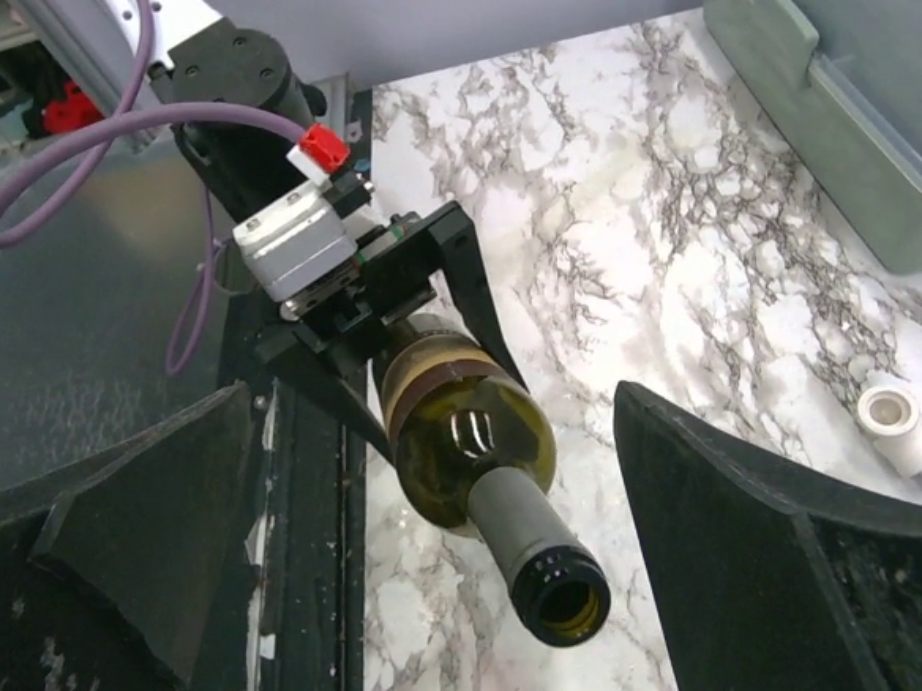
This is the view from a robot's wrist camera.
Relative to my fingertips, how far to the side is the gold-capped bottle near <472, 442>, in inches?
0.5 to the right

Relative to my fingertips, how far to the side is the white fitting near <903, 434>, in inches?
11.6 to the right

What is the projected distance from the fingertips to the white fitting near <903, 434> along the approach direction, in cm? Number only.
11.2

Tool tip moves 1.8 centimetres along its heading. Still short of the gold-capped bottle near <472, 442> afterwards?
Yep

